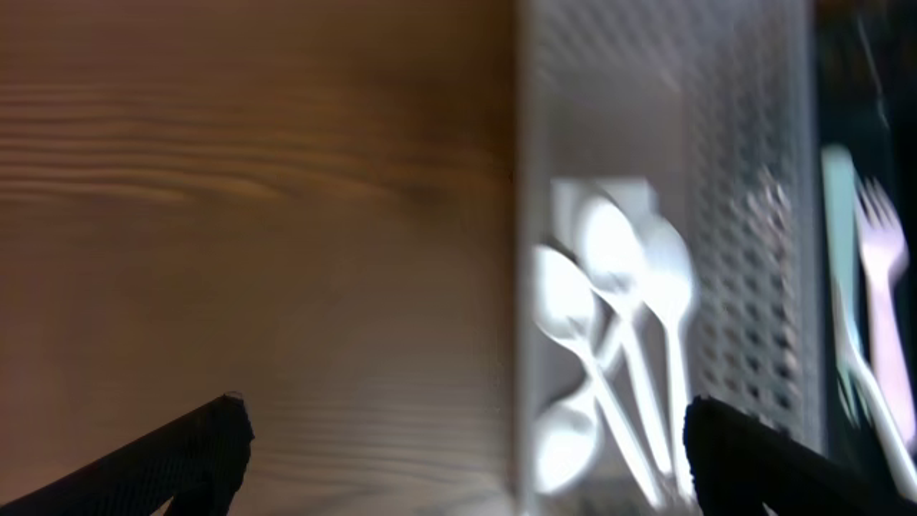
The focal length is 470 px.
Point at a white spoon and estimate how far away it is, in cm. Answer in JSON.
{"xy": [609, 244], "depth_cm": 29.2}
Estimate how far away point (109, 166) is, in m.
0.296
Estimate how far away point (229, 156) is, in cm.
29.6
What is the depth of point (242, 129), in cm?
29.7
